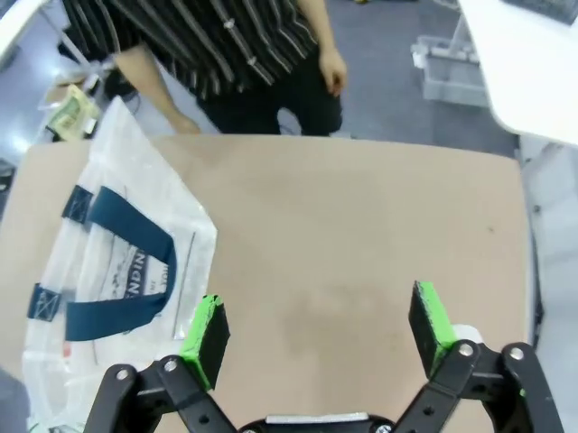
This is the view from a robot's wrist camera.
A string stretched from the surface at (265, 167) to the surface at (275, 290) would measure 23 cm.
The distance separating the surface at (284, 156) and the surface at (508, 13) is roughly 72 cm.
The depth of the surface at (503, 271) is 45 cm.
